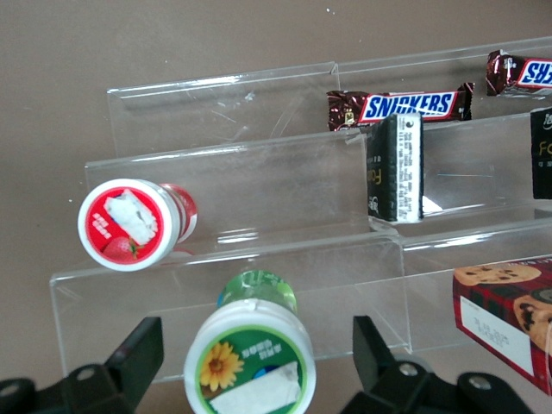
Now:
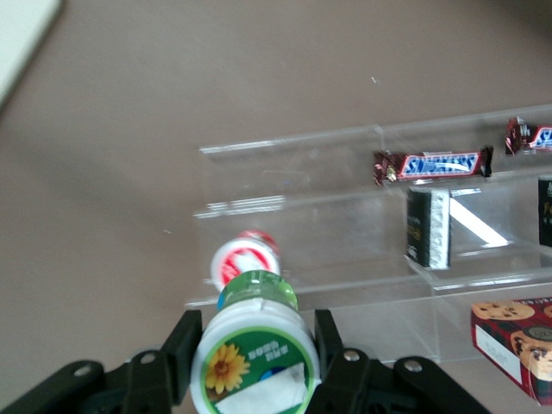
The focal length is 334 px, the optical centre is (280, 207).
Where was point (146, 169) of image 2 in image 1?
[37, 117]
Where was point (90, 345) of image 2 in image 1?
out of view
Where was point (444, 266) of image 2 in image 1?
[416, 220]
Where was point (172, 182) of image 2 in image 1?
[74, 134]
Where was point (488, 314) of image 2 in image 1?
[477, 278]
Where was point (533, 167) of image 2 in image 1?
[520, 110]
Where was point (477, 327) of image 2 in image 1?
[462, 299]
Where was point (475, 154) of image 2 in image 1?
[452, 94]
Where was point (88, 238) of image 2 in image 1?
out of view
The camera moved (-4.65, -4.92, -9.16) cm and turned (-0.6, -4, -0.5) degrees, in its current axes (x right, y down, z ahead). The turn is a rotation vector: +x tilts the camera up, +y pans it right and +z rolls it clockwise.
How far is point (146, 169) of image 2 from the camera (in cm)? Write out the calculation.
Match in image 1: (37, 117)
Lens distortion: small
With the camera's turn undone = (37, 117) rotated by (0.6, 4, 0.5) degrees = (71, 116)
Shift in x = 71 − 146 = -75 px
Pixels from centre = 71 − 280 = -209 px
Depth = (focal length × move right − pixels from centre × move ahead) / shift = (334 × (-4.65) − (-209) × (-9.16)) / (-75) = (-1553.1 − 1914.44) / (-75) = -3467.54 / (-75) = 46.2 cm
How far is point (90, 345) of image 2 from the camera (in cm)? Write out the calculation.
Match in image 1: out of view, so can't triangulate
Depth ≈ 47.2 cm
